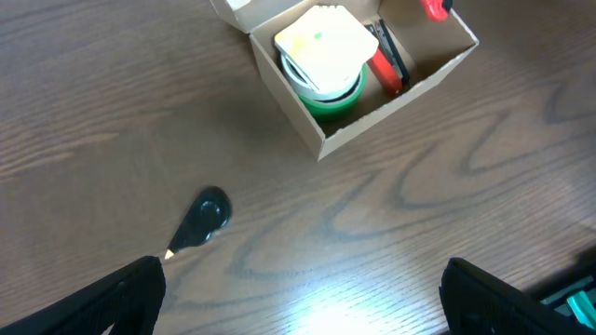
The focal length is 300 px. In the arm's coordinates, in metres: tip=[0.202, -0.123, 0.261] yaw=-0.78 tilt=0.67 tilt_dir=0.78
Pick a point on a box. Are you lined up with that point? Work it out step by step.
Box: at (435, 45)
Spot straight below the gripper: (295, 243)
Offset right in the image ≈ 0.155 m
Offset up in the image ≈ 0.224 m
Image right, in the arm's axes = (cos(yaw), sin(yaw)) = (cos(-0.78), sin(-0.78)) = (0.711, -0.703)
Image up, in the arm's axes = (-sin(yaw), cos(yaw)) = (0.703, 0.711)
Move = offset right × image right + offset up × image up = 0.155 × (0.711, -0.703) + 0.224 × (0.703, 0.711) = (0.268, 0.050) m
New position = tip + move = (0.202, -0.123) + (0.268, 0.050) = (0.470, -0.073) m
Length of the move = √(0.268² + 0.050²) = 0.273 m
Lined up (within 0.02 m)? 0.273 ≥ 0.02, so no
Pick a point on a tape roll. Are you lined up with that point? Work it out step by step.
Tape roll: at (301, 87)
Spot straight below the gripper: (295, 243)
Offset right in the image ≈ 0.003 m
Offset up in the image ≈ 0.159 m
Image right, in the arm's axes = (cos(yaw), sin(yaw)) = (cos(-0.78), sin(-0.78)) = (0.711, -0.703)
Image up, in the arm's axes = (-sin(yaw), cos(yaw)) = (0.703, 0.711)
Move = offset right × image right + offset up × image up = 0.003 × (0.711, -0.703) + 0.159 × (0.703, 0.711) = (0.114, 0.111) m
New position = tip + move = (0.202, -0.123) + (0.114, 0.111) = (0.316, -0.012) m
Length of the move = √(0.114² + 0.111²) = 0.159 m
Lined up (within 0.02 m)? 0.159 ≥ 0.02, so no
